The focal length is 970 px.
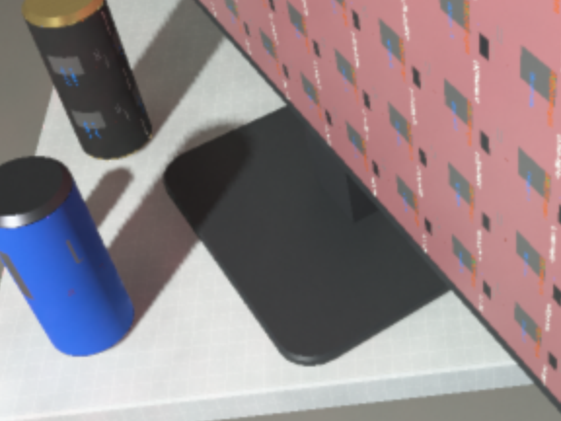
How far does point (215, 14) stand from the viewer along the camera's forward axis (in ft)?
2.335

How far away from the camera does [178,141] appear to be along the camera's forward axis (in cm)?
78.0

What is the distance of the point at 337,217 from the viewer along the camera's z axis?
689 mm

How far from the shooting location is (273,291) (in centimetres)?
65.6
